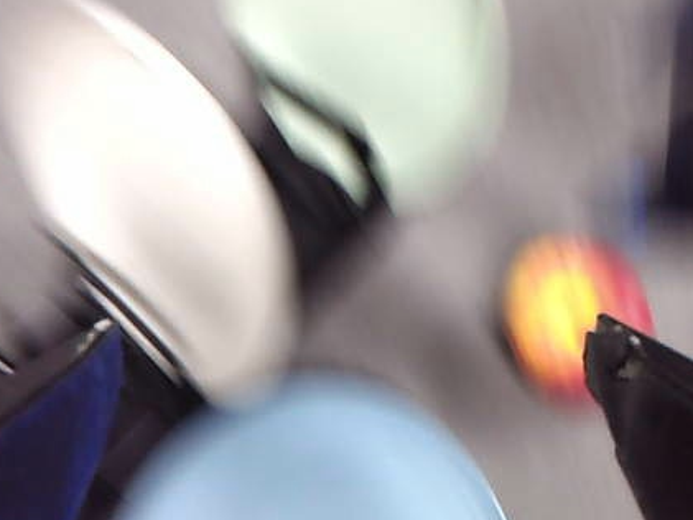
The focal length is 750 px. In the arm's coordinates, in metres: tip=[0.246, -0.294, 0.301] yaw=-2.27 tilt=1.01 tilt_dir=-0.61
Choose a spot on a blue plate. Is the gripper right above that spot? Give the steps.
Blue plate: at (310, 486)
Going straight down, the gripper lands: below the picture
Offset right in the picture ~ -0.068 m
Offset up in the picture ~ 0.058 m
Picture right, in the arm's axes = (cos(yaw), sin(yaw)) = (cos(-2.27), sin(-2.27)) = (-0.644, -0.765)
Picture up, in the arm's axes = (-sin(yaw), cos(yaw)) = (0.765, -0.644)
Move = offset right * picture right + offset up * picture up = -0.068 * (-0.644, -0.765) + 0.058 * (0.765, -0.644) = (0.088, 0.015) m
Target = tip + move = (0.246, -0.294) + (0.088, 0.015) = (0.334, -0.279) m
Length of the move = sqrt(0.088**2 + 0.015**2) = 0.089 m
Lined up (within 0.02 m)? 0.089 >= 0.02, so no
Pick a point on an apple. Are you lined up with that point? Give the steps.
Apple: at (565, 308)
Going straight down, the gripper lands: below the picture
Offset right in the picture ~ 0.071 m
Offset up in the picture ~ 0.116 m
Picture right, in the arm's axes = (cos(yaw), sin(yaw)) = (cos(-2.27), sin(-2.27)) = (-0.644, -0.765)
Picture up, in the arm's axes = (-sin(yaw), cos(yaw)) = (0.765, -0.644)
Move = offset right * picture right + offset up * picture up = 0.071 * (-0.644, -0.765) + 0.116 * (0.765, -0.644) = (0.043, -0.129) m
Target = tip + move = (0.246, -0.294) + (0.043, -0.129) = (0.289, -0.423) m
Length of the move = sqrt(0.043**2 + (-0.129)**2) = 0.136 m
Lined up (within 0.02 m)? 0.136 >= 0.02, so no
